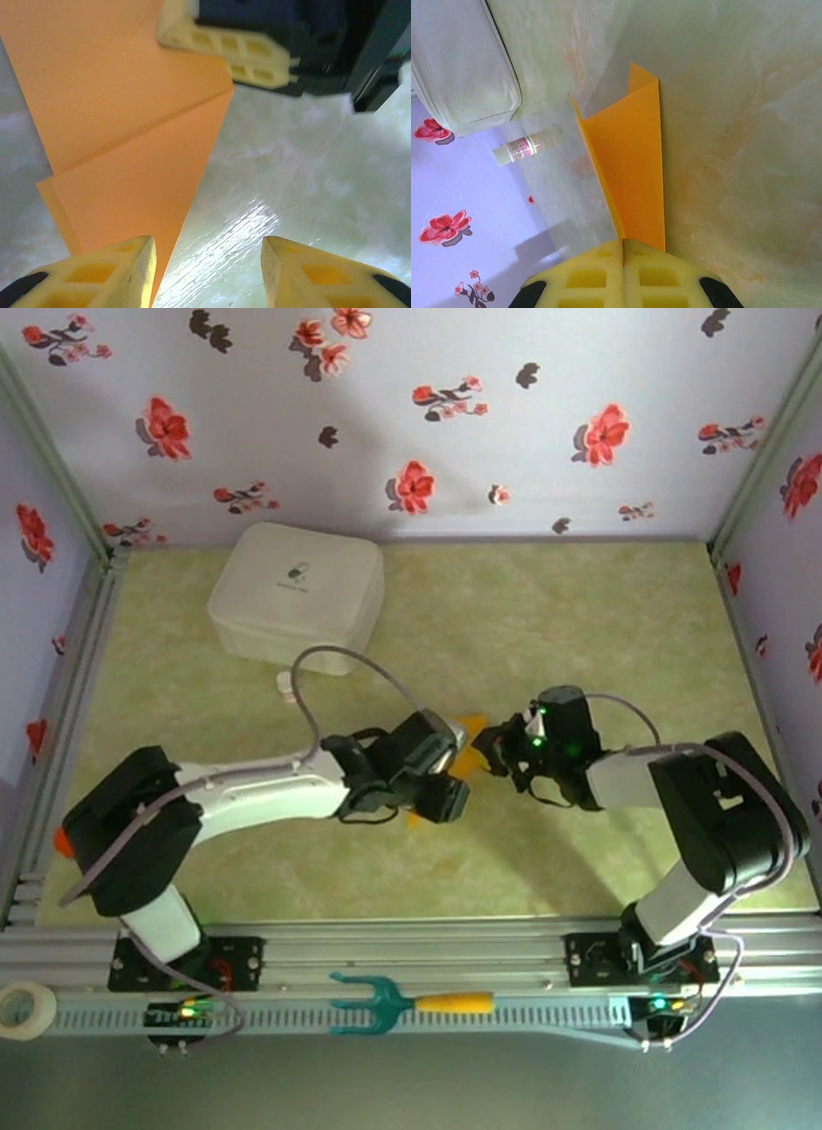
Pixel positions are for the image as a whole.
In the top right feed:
1. Compute the lateral displacement of the small bottle at (527, 147) from the center of the fingertips.
Options: 131 millimetres to the right | 131 millimetres to the left
131 millimetres to the left
2. What move in the gripper's own frame would carry the fingertips to the orange-yellow paper plane at (632, 161)?
Options: 5 millimetres to the right / 21 millimetres down / 33 millimetres forward | 5 millimetres to the right / 21 millimetres up / 33 millimetres forward
5 millimetres to the right / 21 millimetres up / 33 millimetres forward
3. How much approach distance remains between the fingertips and the small bottle at (527, 147)?
Options: 93 millimetres | 131 millimetres | 258 millimetres | 184 millimetres
258 millimetres
